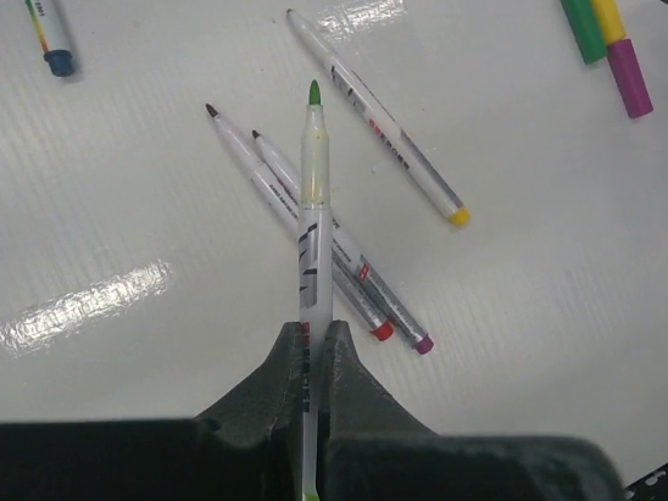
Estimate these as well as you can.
Q: Hey, which is nearer the camera, the spot at pixel (534,301) or the spot at pixel (39,272)?
A: the spot at pixel (39,272)
Q: Find the distance between the spot at pixel (256,176) and the camera.
A: about 21.3cm
Q: Let me know the depth of the spot at pixel (489,89).
A: about 24.0cm
Q: What is the depth value of the spot at pixel (224,144)?
A: about 21.6cm
Q: distance camera the spot at pixel (198,90)
A: about 21.4cm
Q: Estimate depth: the spot at pixel (356,334).
A: about 22.9cm
